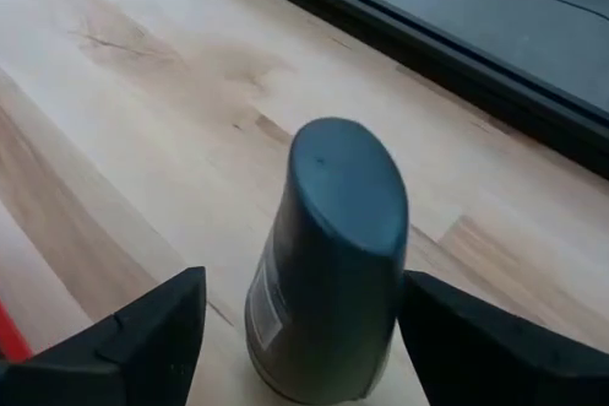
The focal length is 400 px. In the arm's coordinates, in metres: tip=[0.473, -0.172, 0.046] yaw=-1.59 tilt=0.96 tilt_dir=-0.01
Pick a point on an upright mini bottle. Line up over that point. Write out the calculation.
Upright mini bottle: at (327, 261)
Going straight down, the gripper lands at: (300, 282)
Error right in the image ≈ 0.002 m
Error up in the image ≈ -0.012 m (as if seen from straight overhead; perspective puts the point's pixel above the landing spot)
Image right, in the arm's axes = (cos(yaw), sin(yaw)) = (cos(-1.59), sin(-1.59)) = (-0.019, -1.000)
Image up, in the arm's axes = (-sin(yaw), cos(yaw)) = (1.000, -0.019)
Move = error right × image right + error up × image up = 0.002 × (-0.019, -1.000) + (-0.012) × (1.000, -0.019) = (-0.012, -0.002) m
New position = tip + move = (0.473, -0.172) + (-0.012, -0.002) = (0.461, -0.174) m
Distance to move = √((-0.012)² + (-0.002)²) = 0.012 m
Lined up before moving (within 0.02 m)? 0.012 < 0.02, so yes
